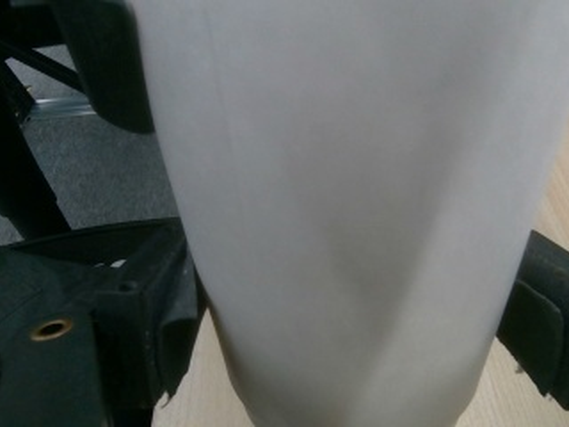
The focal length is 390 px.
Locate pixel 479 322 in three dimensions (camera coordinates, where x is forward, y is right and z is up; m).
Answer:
(0.069, 0.036, -0.020)

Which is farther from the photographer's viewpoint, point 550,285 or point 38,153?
point 38,153

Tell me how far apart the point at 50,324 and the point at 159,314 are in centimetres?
1.7

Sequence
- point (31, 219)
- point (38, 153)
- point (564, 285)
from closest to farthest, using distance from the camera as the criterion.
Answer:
point (564, 285), point (31, 219), point (38, 153)

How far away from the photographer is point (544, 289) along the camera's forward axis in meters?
0.072

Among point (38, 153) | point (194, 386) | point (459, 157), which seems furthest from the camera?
point (38, 153)

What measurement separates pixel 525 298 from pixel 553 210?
16.9 centimetres

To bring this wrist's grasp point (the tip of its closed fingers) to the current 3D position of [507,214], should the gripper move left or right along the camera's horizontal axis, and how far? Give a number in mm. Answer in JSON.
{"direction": "right", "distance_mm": 18}

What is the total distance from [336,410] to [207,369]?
11.8 centimetres

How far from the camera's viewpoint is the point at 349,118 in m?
0.044

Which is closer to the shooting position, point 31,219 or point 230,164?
point 230,164

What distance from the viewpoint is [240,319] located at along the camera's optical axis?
6.9 centimetres

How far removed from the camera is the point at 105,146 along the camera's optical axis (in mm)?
1161

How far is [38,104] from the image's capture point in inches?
49.70

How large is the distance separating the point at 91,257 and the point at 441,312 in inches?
16.88

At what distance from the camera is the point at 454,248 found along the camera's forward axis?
5.5 cm

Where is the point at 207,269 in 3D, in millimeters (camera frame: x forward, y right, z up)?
(70, -14, -10)

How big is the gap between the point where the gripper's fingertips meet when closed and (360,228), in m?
0.060

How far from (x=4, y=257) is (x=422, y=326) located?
0.374m

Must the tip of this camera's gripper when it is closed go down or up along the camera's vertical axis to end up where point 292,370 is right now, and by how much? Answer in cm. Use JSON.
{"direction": "down", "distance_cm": 2.2}

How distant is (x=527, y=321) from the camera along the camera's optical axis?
0.075 m

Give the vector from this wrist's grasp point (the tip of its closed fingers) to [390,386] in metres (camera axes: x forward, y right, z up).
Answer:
(-0.042, 0.004, -0.025)

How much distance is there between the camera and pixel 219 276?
0.067m

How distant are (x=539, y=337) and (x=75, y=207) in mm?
1134

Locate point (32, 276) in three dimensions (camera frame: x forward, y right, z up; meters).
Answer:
(0.320, -0.201, -0.051)

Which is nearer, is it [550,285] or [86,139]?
[550,285]

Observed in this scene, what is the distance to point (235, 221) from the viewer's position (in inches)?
2.25
